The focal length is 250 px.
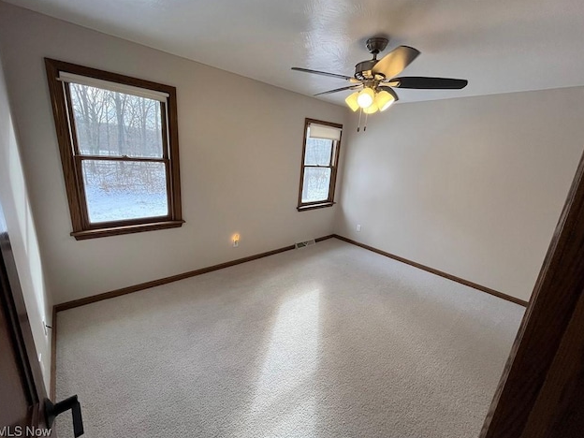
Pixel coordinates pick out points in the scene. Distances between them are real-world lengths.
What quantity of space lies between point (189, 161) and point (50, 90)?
1.13 m

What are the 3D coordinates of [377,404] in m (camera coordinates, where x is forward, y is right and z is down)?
(1.62, 0.56, 1.21)

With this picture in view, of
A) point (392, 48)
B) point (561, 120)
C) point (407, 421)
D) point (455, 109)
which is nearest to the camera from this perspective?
point (407, 421)

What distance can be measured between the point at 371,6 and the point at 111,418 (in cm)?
280

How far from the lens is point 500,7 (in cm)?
137

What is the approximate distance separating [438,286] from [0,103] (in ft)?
14.0

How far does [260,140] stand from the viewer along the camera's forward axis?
325 cm

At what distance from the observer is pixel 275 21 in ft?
5.54

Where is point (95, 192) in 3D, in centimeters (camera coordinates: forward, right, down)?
(225, -176, -24)

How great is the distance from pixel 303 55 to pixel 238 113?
1066 millimetres

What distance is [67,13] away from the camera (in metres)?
1.74

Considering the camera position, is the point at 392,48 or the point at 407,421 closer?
the point at 407,421

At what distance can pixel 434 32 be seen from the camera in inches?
66.3

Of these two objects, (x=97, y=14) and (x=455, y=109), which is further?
(x=455, y=109)

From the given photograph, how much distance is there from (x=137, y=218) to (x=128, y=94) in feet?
3.74

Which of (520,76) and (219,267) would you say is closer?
(520,76)

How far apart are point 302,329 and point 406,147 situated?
297 centimetres

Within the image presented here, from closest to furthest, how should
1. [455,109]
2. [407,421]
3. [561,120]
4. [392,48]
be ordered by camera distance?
[407,421] → [392,48] → [561,120] → [455,109]

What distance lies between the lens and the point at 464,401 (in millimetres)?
1681

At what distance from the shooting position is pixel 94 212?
229 centimetres

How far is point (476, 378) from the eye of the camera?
1.87 metres

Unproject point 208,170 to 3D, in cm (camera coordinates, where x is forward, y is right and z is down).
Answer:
(287, -96, -55)

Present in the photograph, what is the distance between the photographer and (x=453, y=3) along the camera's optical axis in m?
1.38
